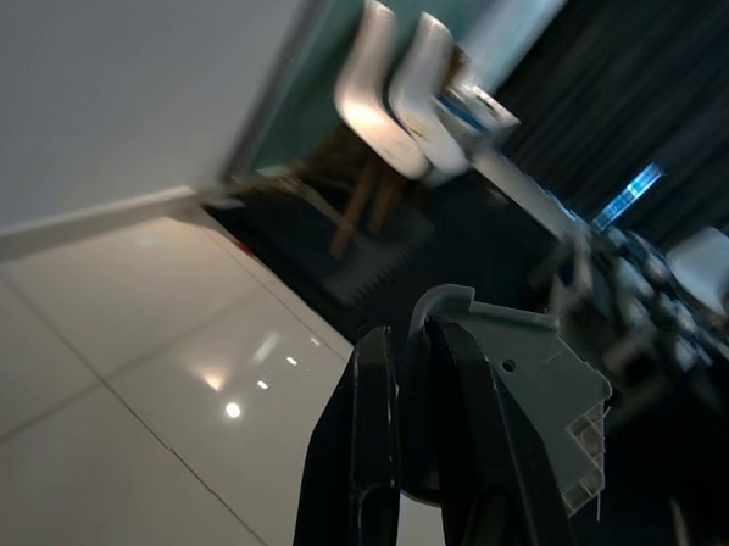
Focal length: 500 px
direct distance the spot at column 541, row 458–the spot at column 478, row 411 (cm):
1.1
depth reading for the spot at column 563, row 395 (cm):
11.2
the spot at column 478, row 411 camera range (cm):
7.7
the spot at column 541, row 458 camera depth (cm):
7.2
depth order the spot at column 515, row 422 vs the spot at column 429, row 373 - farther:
spot at column 429, row 373
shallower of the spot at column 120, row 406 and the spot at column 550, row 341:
spot at column 550, row 341
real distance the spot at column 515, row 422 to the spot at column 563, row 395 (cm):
4.2
